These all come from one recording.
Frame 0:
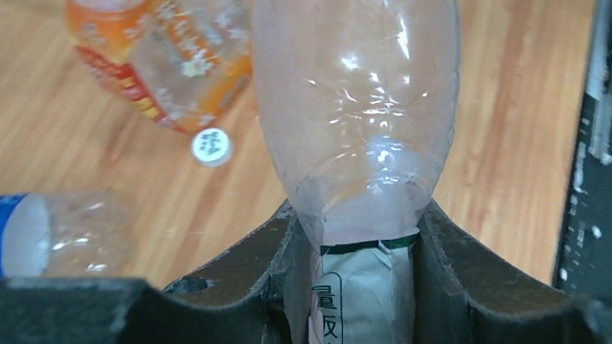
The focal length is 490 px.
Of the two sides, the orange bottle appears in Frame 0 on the left.
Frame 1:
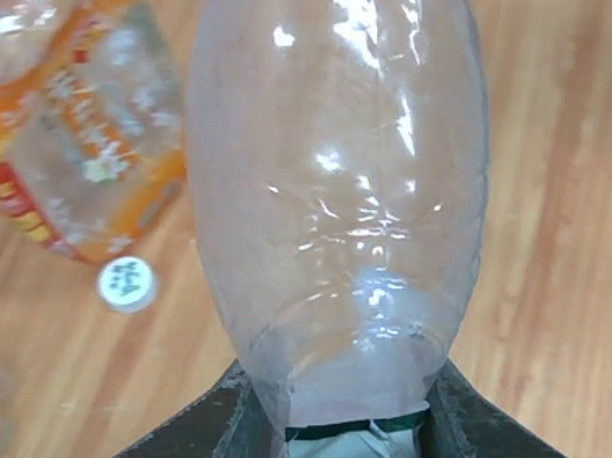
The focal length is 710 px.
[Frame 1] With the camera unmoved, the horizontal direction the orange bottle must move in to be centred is right.
